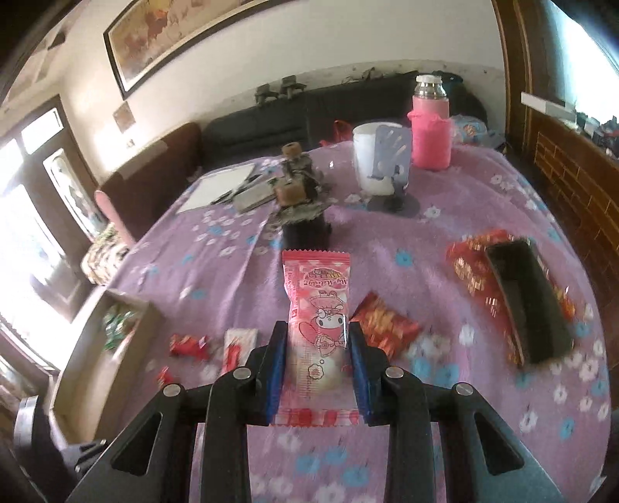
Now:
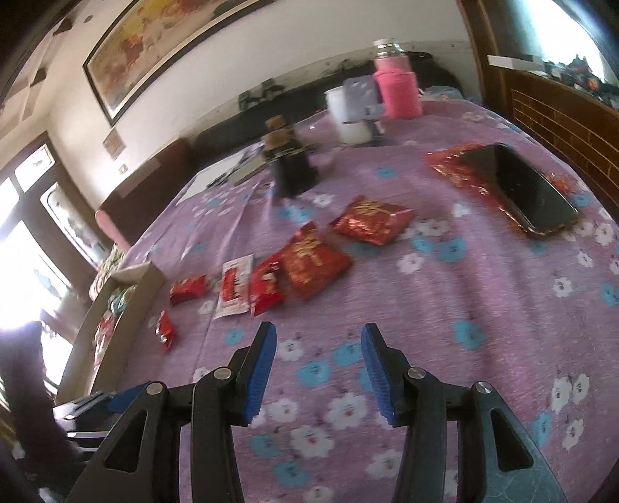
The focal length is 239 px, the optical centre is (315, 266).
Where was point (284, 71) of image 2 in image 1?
[307, 69]
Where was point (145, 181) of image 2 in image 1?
[149, 164]
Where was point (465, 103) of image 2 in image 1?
[497, 162]
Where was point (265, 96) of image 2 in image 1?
[284, 92]
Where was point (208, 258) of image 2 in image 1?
[209, 313]
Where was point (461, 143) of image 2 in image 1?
[485, 226]
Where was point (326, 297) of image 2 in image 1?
hidden
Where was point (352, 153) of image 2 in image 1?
[372, 219]
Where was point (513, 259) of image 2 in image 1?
[496, 393]
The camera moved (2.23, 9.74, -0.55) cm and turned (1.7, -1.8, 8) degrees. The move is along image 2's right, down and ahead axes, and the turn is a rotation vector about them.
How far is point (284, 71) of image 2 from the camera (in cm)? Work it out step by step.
In image 1: (307, 69)
Lens distortion: too large to triangulate
Depth ≈ 119.4 cm
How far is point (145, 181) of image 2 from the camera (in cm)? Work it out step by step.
In image 1: (149, 164)
Lens distortion: too large to triangulate
Depth ≈ 121.2 cm
